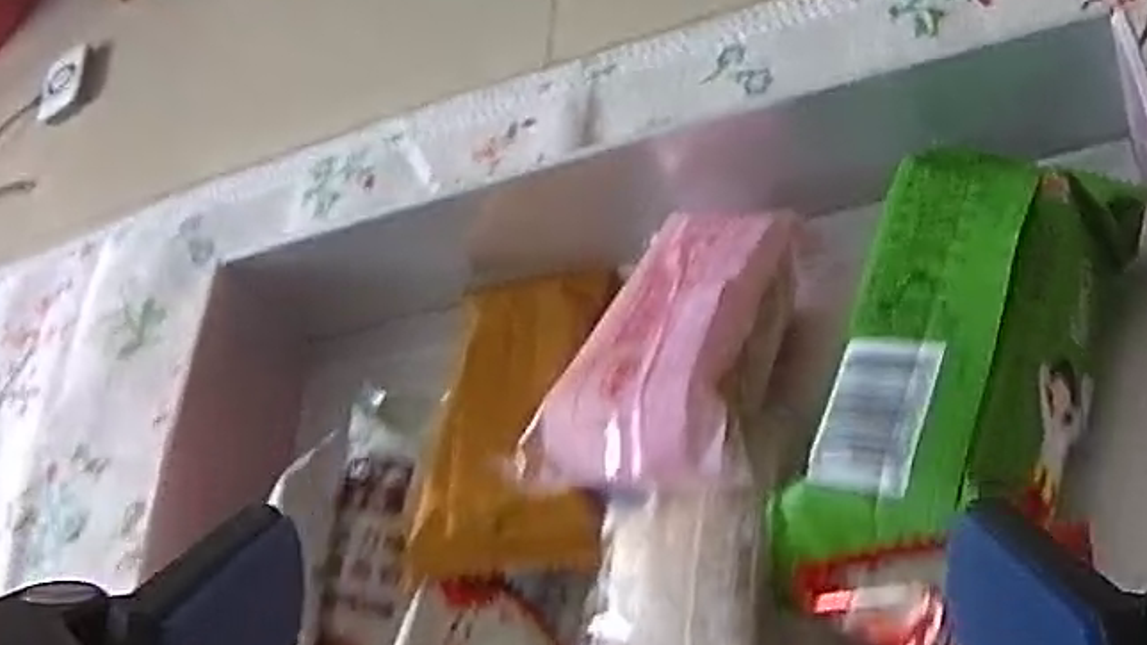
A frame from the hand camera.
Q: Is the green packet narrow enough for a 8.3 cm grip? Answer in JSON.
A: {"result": true}
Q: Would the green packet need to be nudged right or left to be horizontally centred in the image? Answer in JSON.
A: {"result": "left"}
